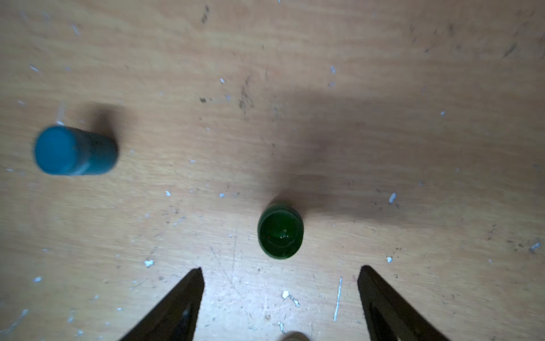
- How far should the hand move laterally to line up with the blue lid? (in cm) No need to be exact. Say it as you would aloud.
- Left fifteen centimetres
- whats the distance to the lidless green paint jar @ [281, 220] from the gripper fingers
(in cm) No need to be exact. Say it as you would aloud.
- Four centimetres
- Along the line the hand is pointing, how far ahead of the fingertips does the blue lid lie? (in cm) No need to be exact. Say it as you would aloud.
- Six centimetres
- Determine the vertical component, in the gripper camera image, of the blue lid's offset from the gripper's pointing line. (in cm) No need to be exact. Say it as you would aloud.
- Up four centimetres
